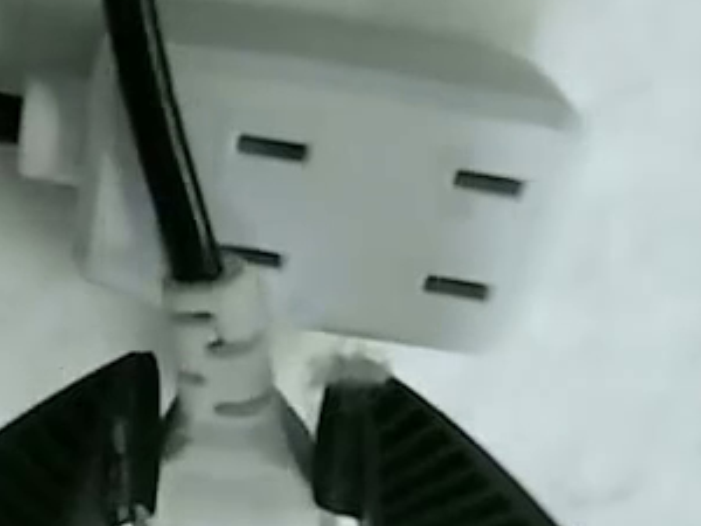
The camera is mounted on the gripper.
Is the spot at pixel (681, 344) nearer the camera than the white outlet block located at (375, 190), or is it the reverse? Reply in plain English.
For the spot at pixel (681, 344) versus the white outlet block located at (375, 190), closer to the camera is the white outlet block located at (375, 190).

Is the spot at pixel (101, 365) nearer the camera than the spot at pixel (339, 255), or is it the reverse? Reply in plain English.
For the spot at pixel (101, 365) versus the spot at pixel (339, 255), closer to the camera is the spot at pixel (339, 255).

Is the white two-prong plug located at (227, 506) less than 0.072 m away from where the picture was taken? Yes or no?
No.

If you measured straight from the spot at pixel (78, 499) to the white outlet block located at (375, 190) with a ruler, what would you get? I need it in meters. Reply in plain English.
In the real scene, the spot at pixel (78, 499) and the white outlet block located at (375, 190) are separated by 0.04 m, point to point.

